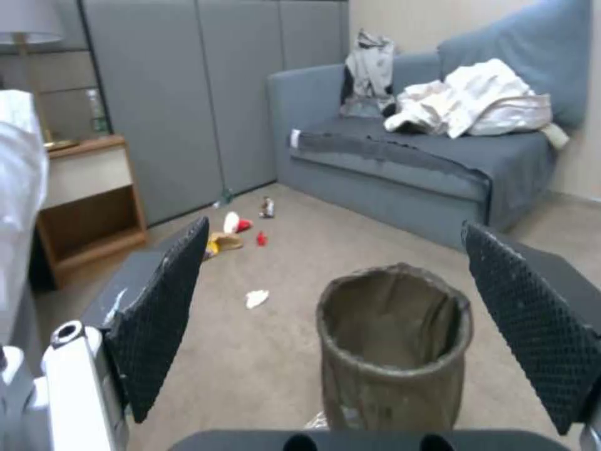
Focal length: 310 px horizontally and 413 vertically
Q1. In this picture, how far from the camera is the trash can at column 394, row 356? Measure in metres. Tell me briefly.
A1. Maybe 0.64 metres.

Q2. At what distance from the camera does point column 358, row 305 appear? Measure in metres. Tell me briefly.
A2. Approximately 0.64 metres.

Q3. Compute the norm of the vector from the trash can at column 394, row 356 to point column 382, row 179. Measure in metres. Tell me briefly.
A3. Around 0.85 metres, point to point.

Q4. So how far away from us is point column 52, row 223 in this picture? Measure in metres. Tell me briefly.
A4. It's 1.38 metres away.

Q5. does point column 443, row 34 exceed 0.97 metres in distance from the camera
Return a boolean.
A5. True

